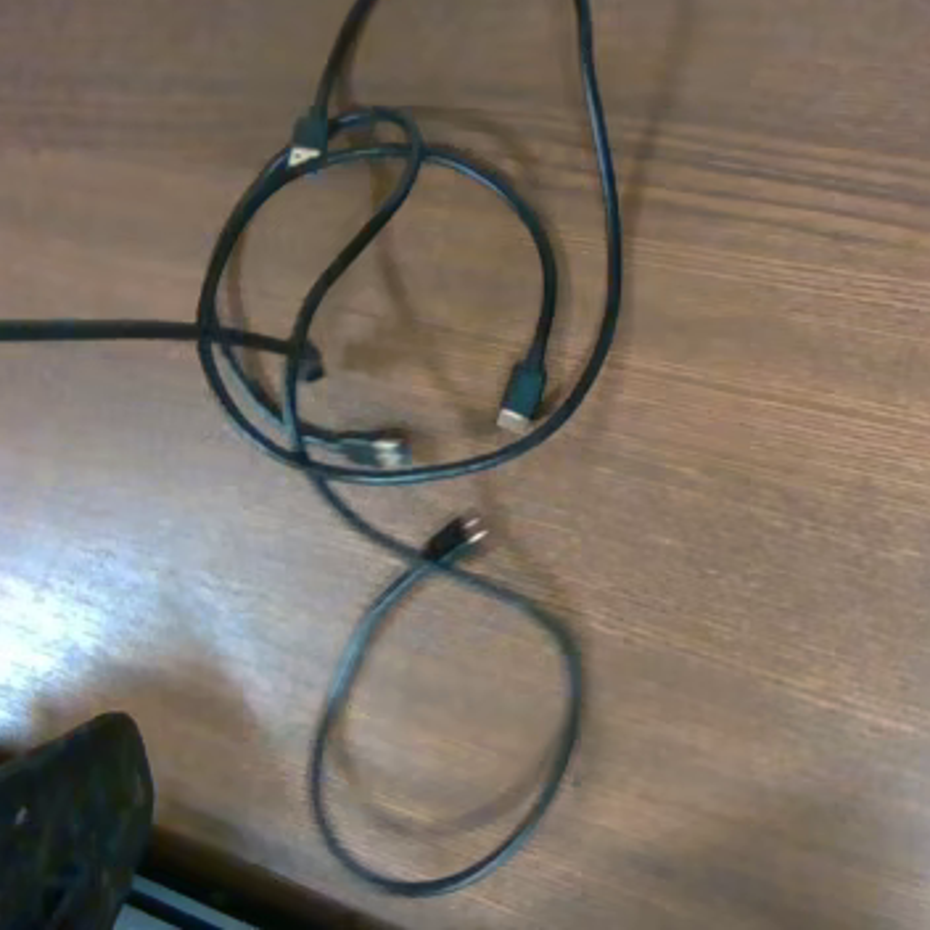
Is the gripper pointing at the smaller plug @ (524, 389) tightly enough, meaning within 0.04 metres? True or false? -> false
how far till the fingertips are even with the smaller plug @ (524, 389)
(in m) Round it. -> approximately 0.27 metres
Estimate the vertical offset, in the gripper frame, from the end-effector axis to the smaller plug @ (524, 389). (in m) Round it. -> down 0.05 metres
